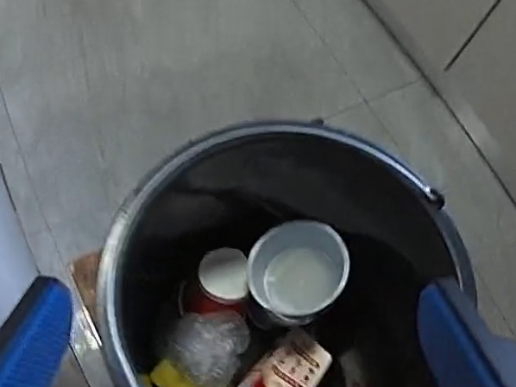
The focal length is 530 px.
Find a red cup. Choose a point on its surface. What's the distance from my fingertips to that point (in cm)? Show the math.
Where the fingertips would meet: at (238, 282), depth ~ 13.1 cm
Red cup: at (221, 279), depth ~ 45.4 cm
Forward = object depth - fingertip depth = 45.4 - 13.1 = 32.3 cm
Right of the fingertips ~ -1.6 cm
Down from the fingertips ~ 8.3 cm
Total distance = sqrt(forward**2 + right**2 + down**2) = sqrt(32.3**2 + (-1.6)**2 + 8.3**2) = 33.4 cm
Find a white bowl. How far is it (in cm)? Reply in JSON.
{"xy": [298, 273], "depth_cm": 43.5}
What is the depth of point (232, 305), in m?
0.452
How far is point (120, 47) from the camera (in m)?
1.195
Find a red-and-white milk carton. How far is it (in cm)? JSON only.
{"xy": [283, 378], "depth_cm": 43.3}
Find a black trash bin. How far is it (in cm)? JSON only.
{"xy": [117, 247], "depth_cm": 29.8}
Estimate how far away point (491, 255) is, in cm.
110.3
